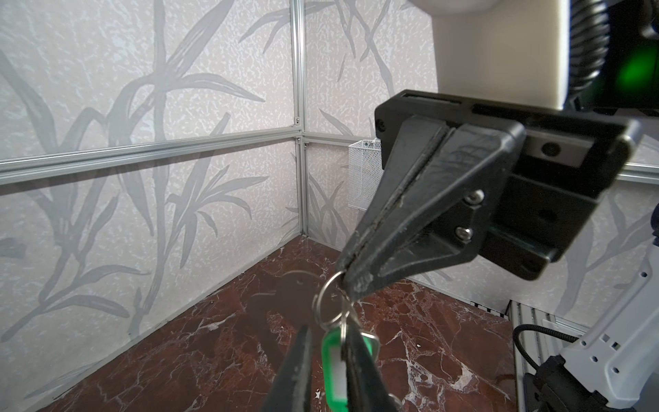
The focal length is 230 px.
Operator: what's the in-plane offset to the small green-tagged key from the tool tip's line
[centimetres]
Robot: 0.2 centimetres to the right and 0.4 centimetres down to line up with the small green-tagged key.
